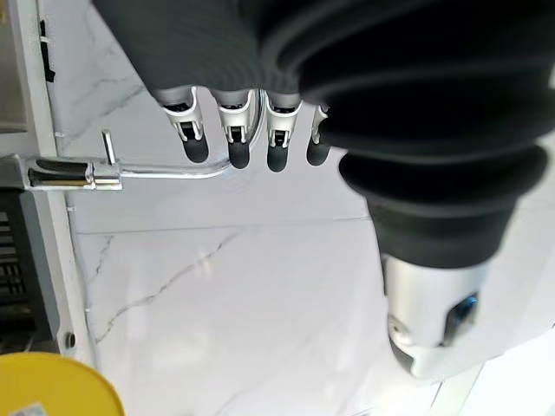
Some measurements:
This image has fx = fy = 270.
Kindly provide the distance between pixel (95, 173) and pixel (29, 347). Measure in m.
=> Approximately 0.234 m.
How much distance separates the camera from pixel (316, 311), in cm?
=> About 78.7 cm from the camera.
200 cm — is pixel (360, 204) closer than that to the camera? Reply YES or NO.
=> YES
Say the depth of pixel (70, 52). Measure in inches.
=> 15.3 in.
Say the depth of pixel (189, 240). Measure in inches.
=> It's roughly 22.0 in from the lens.
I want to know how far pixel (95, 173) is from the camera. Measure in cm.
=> Looks like 33.6 cm.
